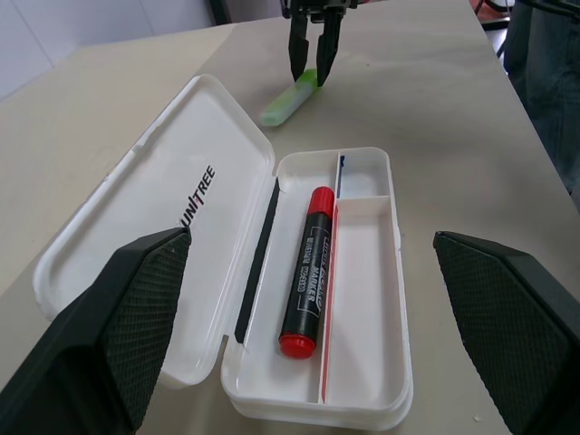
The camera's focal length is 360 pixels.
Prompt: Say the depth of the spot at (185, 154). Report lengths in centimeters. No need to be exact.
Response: 19

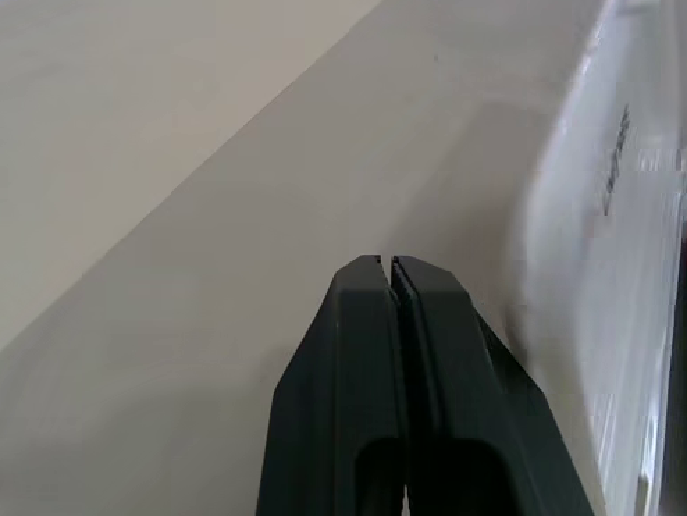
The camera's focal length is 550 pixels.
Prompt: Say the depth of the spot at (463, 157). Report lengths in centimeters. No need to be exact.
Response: 24

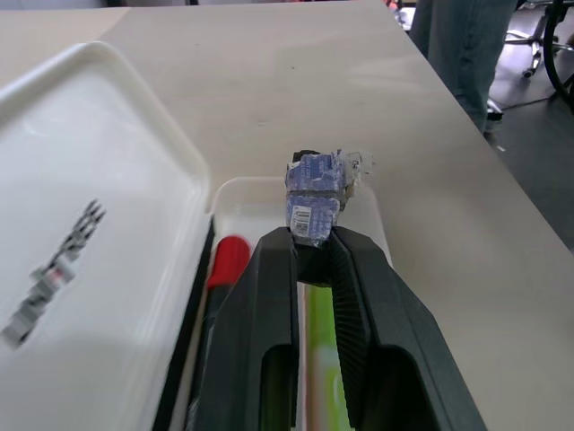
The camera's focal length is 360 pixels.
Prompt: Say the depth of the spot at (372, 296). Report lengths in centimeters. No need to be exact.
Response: 7

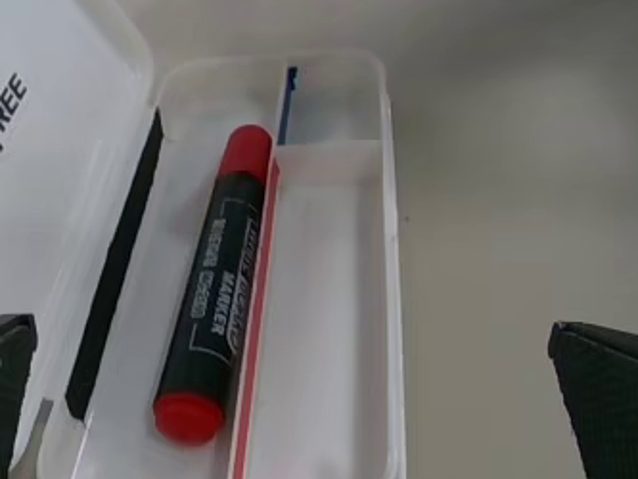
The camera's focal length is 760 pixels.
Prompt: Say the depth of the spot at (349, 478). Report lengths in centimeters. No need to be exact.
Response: 18

